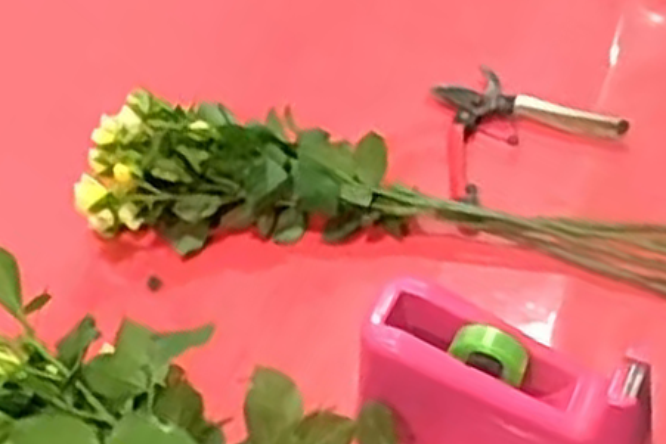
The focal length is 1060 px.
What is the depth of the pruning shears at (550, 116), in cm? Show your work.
Edges: (457, 195), (627, 120)
Actual size across the line of sight ~ 16.8 cm
Size in pixels = sqrt((627 - 457)**2 + (195 - 120)**2) = 186 px
Depth = focal length * actual size / size in pixels = 1060 * 16.8 / 186 = 95.7 cm
